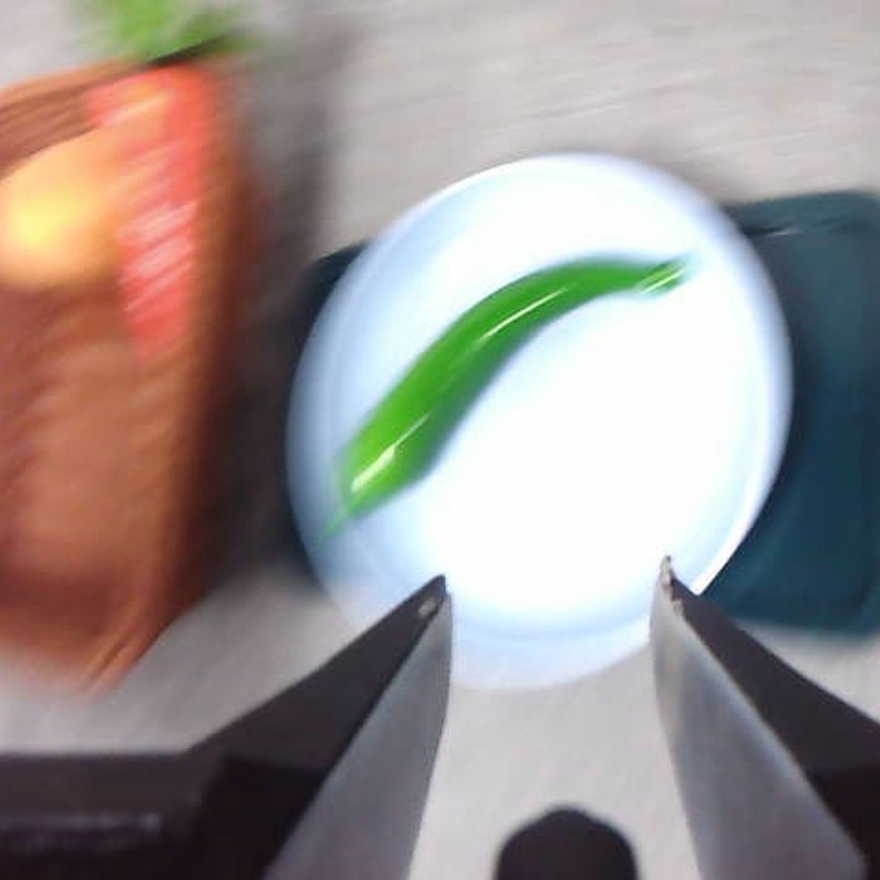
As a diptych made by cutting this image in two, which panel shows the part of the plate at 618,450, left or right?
right
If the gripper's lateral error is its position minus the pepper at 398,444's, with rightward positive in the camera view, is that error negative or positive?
positive
